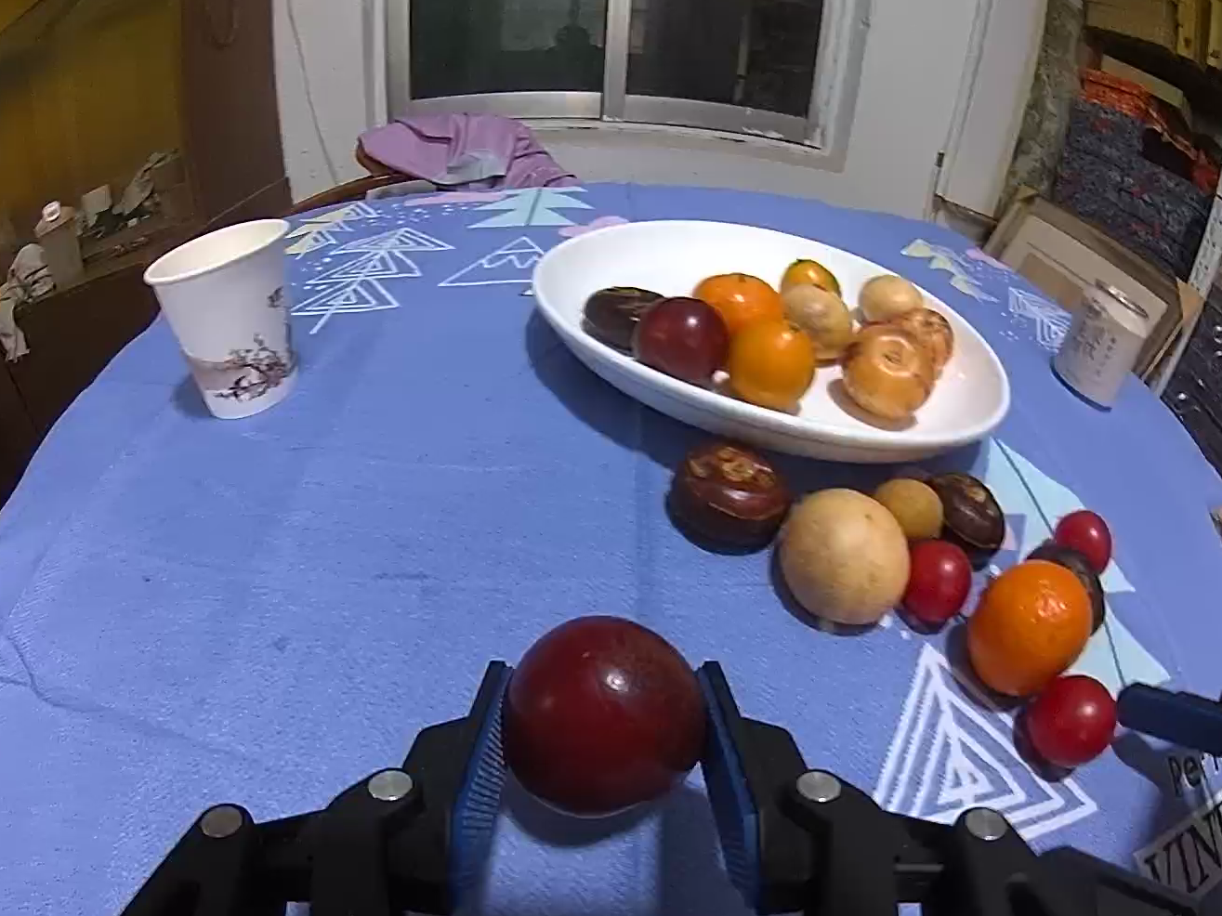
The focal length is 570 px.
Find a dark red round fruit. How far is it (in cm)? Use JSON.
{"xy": [602, 712], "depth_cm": 9.3}
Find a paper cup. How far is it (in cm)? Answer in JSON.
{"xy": [220, 288], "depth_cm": 18.6}
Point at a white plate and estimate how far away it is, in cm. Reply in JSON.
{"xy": [664, 255], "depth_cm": 33.8}
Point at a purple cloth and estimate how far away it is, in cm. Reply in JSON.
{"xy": [448, 150], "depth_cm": 87.1}
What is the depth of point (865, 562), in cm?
15.9
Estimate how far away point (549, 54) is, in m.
1.02
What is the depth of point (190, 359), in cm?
20.9
